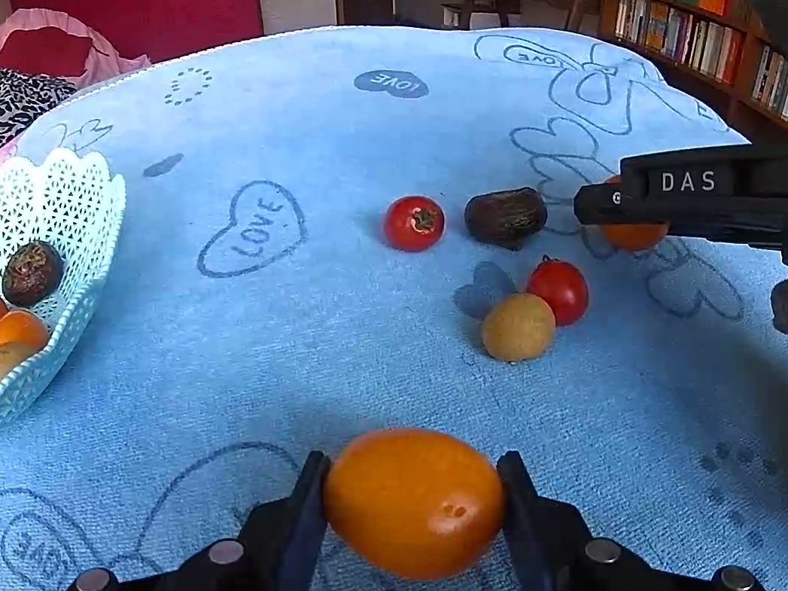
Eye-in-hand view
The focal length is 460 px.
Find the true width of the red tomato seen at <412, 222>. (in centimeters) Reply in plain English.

The real-world width of the red tomato seen at <412, 222> is close to 2.9 cm.

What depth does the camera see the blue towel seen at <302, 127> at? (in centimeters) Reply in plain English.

The camera is separated from the blue towel seen at <302, 127> by 31.3 cm.

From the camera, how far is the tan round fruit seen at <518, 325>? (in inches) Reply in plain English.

The range from the camera to the tan round fruit seen at <518, 325> is 6.6 in.

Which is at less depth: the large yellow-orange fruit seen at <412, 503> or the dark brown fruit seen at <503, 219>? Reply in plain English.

Looking at the large yellow-orange fruit seen at <412, 503> and the dark brown fruit seen at <503, 219>, the camera sits closer to the large yellow-orange fruit.

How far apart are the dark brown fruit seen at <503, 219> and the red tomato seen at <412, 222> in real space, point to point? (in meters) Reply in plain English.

The distance of the dark brown fruit seen at <503, 219> from the red tomato seen at <412, 222> is about 0.043 m.

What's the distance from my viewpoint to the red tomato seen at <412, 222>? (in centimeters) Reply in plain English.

In this image, the depth of the red tomato seen at <412, 222> is roughly 20.8 cm.

